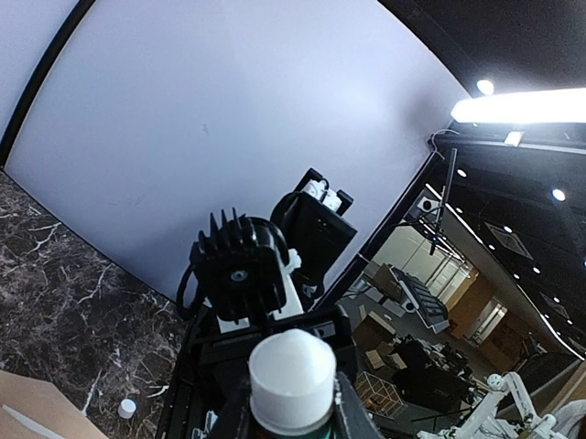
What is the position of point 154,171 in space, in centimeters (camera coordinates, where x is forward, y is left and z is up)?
(72.2, 32.2, 12.1)

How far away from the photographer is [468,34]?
190.4 centimetres

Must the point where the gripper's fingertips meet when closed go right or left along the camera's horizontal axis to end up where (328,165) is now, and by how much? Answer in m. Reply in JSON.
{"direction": "right", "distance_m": 0.103}

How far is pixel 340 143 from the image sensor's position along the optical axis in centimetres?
74.7

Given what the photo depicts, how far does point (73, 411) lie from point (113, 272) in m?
0.405

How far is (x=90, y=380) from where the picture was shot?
1.230 feet

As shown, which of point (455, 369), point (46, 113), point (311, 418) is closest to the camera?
point (311, 418)

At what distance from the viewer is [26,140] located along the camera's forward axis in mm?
660

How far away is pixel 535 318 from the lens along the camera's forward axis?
4639mm

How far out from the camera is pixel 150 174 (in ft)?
2.370

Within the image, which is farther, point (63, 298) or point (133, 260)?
point (133, 260)

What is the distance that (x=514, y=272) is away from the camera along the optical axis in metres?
5.178

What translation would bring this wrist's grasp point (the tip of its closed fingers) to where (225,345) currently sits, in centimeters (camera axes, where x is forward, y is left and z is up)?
(7.9, 3.7, -1.9)

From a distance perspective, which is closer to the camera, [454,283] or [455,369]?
[455,369]

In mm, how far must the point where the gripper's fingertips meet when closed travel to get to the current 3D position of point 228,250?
60

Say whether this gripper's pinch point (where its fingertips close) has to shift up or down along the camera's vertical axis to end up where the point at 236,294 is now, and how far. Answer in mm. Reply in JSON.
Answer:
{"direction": "up", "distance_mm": 19}

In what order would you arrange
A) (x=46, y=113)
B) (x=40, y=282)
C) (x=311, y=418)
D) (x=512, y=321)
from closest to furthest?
(x=311, y=418), (x=40, y=282), (x=46, y=113), (x=512, y=321)

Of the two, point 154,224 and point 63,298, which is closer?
point 63,298

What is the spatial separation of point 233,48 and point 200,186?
348 millimetres

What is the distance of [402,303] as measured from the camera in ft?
2.791

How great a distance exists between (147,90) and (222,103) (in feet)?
0.639

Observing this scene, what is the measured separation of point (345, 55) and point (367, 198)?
0.370 metres

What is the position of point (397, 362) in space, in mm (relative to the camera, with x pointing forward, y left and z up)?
(3247, -1309, -1652)

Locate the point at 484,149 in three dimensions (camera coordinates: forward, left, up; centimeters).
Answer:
(55.2, -41.4, 14.8)

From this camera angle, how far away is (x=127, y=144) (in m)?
0.699

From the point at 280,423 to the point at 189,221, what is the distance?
732 millimetres

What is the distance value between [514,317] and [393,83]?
21.362ft
